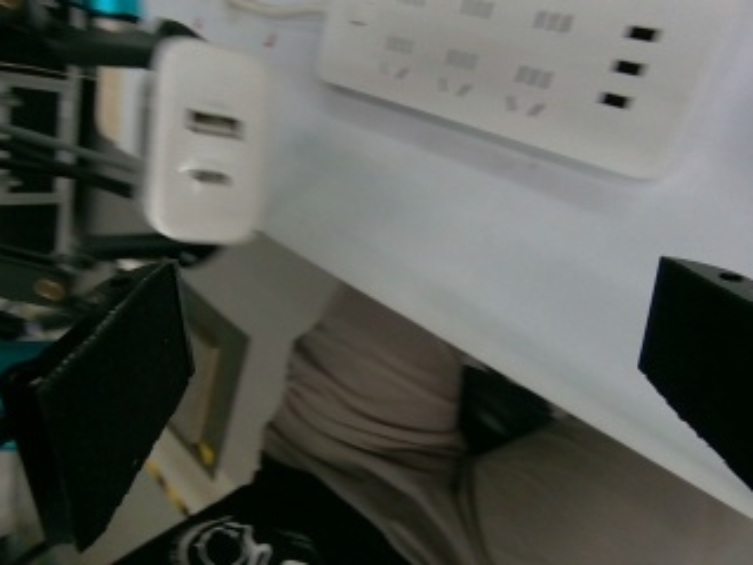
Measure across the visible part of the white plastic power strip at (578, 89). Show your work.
Physical size ≈ 17.7 cm
Endpoints: (358, 89), (697, 89)
Apparent size = 697 - 358 = 339 px
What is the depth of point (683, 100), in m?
0.21
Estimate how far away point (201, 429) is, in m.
1.76
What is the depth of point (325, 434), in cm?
56.6
